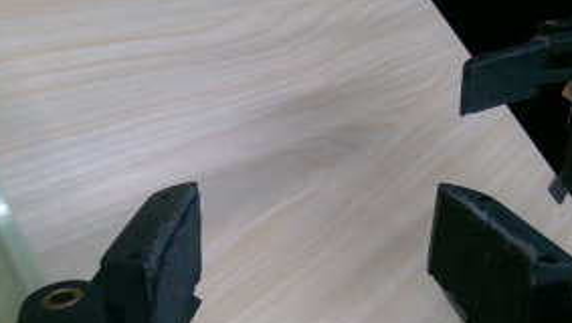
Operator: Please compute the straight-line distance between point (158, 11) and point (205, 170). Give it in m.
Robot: approximately 0.123m
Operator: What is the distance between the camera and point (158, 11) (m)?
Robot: approximately 0.309m
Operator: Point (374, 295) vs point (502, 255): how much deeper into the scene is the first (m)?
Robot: approximately 0.219m
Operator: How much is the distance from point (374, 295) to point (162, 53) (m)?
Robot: approximately 0.216m
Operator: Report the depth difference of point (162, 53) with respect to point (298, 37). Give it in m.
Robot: approximately -0.082m
